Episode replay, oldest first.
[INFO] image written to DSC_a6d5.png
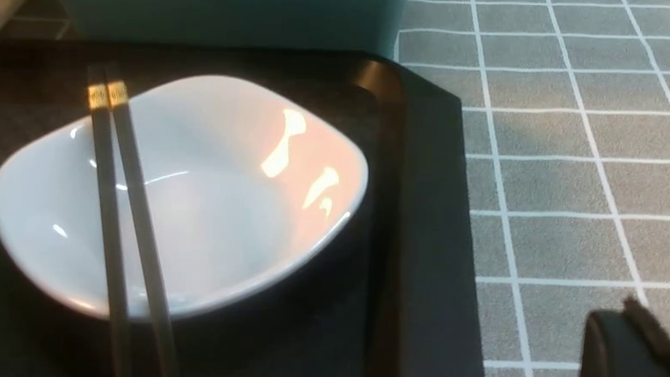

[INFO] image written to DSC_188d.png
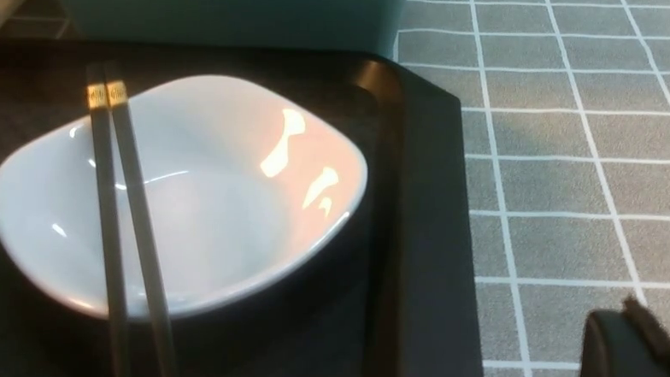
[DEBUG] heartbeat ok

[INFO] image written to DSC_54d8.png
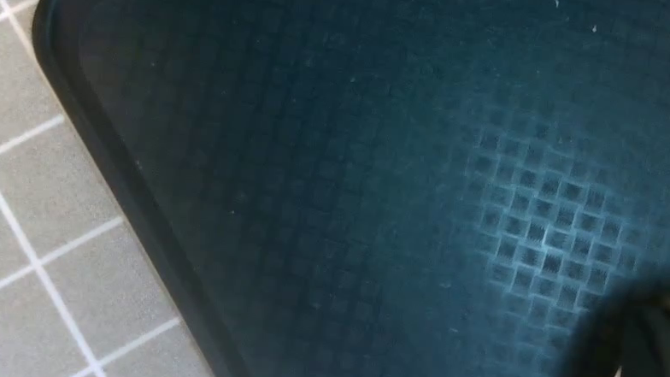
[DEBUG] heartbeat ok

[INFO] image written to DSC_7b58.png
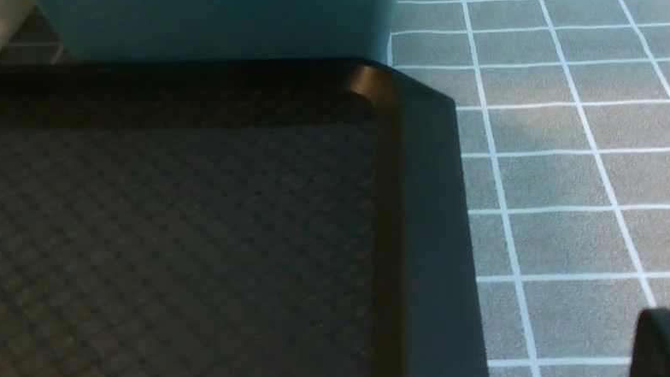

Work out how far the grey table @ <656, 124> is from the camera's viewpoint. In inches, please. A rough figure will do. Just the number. 13
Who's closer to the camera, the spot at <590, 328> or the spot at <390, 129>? spot at <590, 328>
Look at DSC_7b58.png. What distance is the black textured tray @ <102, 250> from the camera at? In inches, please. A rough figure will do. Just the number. 12
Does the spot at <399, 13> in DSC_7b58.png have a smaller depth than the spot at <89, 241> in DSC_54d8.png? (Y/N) N
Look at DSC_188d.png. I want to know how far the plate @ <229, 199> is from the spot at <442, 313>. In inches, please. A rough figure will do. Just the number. 4
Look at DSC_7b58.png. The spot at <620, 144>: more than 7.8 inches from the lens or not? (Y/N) Y
